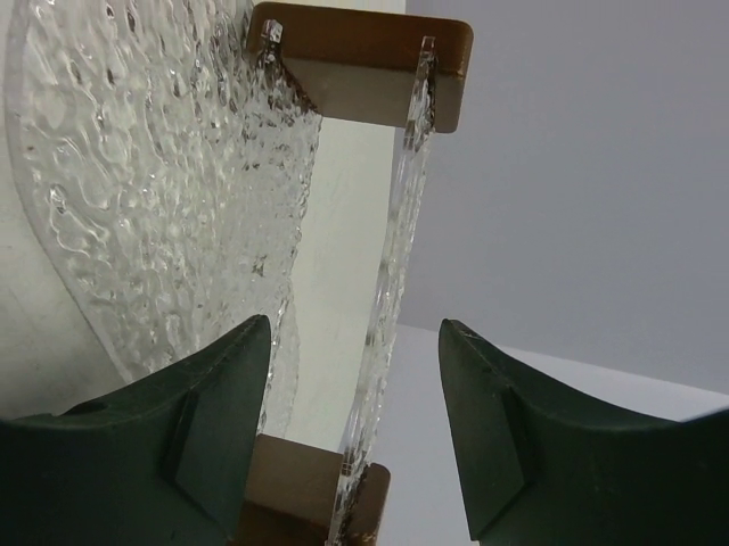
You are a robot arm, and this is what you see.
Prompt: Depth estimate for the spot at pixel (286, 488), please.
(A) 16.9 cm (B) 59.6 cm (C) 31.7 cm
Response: (A) 16.9 cm

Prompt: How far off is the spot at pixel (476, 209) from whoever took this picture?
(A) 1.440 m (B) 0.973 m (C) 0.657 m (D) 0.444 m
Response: (C) 0.657 m

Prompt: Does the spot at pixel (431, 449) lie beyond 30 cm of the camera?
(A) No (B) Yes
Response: (B) Yes

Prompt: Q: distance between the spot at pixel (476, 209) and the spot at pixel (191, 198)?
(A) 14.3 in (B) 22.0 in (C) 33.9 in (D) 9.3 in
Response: (B) 22.0 in

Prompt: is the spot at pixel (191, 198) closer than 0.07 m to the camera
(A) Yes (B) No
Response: (B) No

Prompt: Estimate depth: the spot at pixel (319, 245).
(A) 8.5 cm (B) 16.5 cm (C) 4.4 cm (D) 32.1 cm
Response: (D) 32.1 cm

